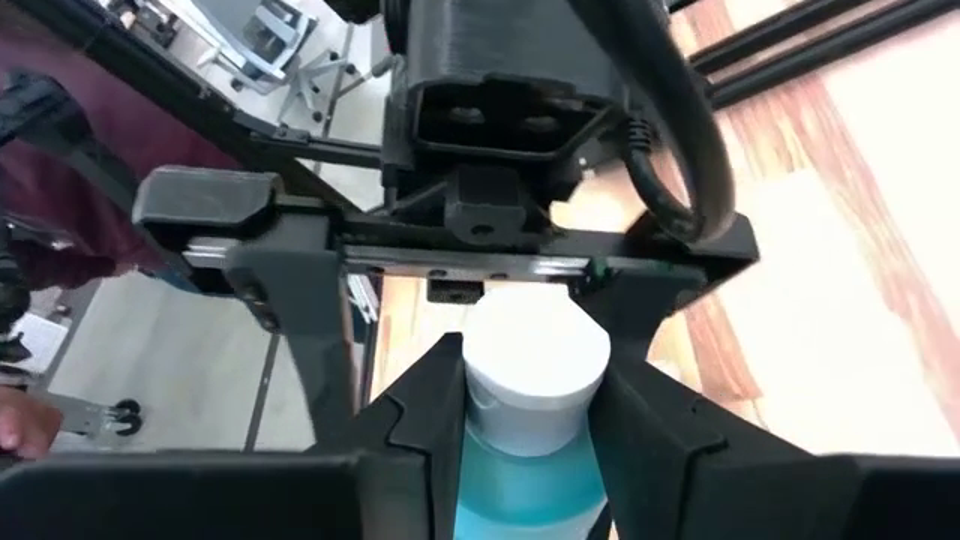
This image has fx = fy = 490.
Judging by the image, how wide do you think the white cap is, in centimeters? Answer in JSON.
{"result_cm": 2.5}
